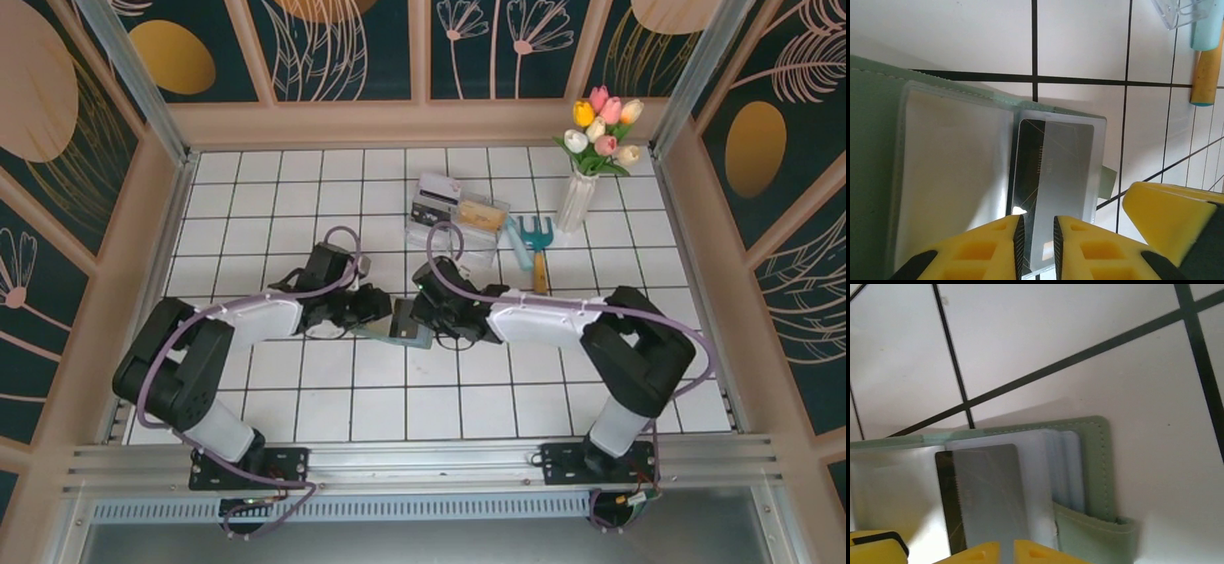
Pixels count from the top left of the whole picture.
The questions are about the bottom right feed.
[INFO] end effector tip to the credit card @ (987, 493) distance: 4 centimeters
